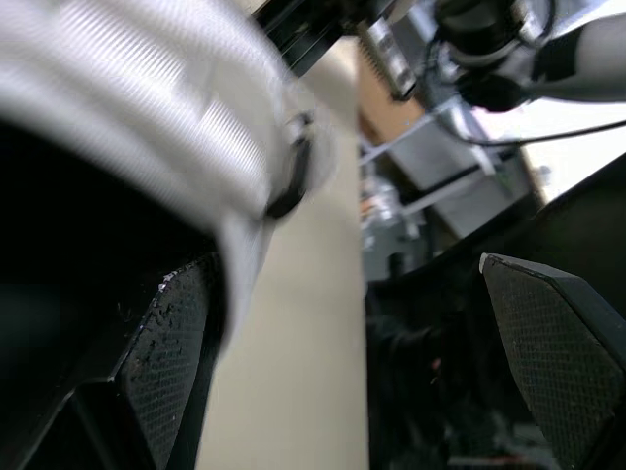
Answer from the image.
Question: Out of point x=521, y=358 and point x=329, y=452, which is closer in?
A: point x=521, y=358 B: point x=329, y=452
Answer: A: point x=521, y=358

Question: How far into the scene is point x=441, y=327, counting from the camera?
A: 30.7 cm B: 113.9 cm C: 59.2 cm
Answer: A: 30.7 cm

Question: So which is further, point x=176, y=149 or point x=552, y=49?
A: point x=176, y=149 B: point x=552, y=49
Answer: B: point x=552, y=49

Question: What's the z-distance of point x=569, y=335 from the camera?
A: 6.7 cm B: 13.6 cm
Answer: A: 6.7 cm

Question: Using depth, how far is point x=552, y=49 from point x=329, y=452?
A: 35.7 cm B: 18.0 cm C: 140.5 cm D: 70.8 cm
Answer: A: 35.7 cm

